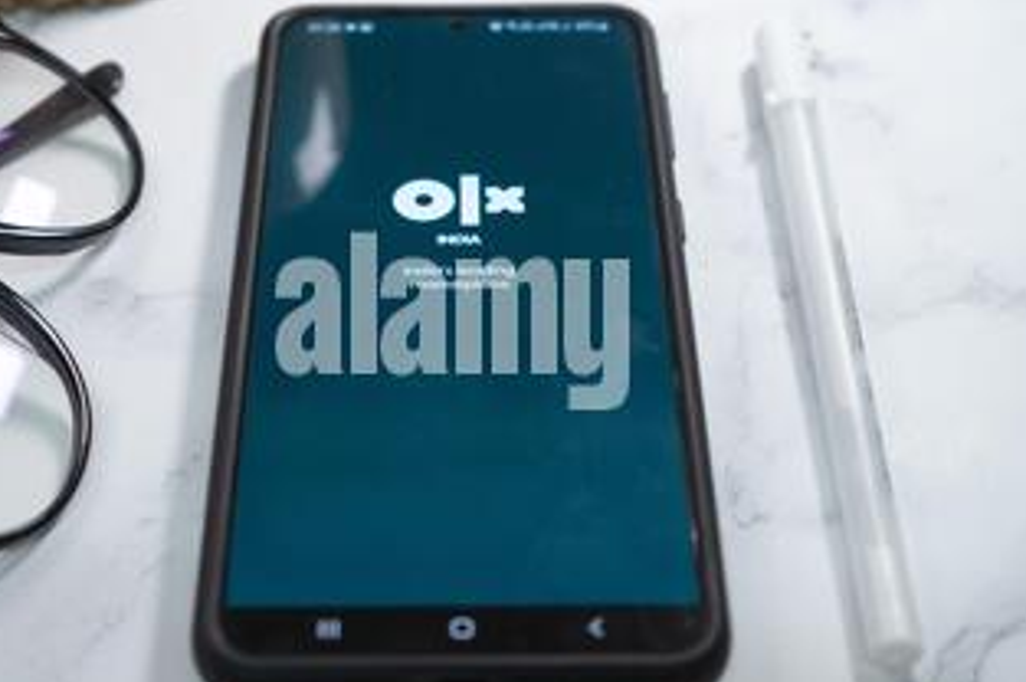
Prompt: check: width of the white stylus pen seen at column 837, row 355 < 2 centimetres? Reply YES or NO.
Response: YES

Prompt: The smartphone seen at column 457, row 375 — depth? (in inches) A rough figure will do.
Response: 15

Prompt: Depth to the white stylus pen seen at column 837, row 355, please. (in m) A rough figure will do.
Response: 0.39

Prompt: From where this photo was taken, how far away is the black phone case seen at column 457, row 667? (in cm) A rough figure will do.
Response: 35

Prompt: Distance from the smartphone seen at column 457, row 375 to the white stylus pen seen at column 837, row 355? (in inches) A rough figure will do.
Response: 3

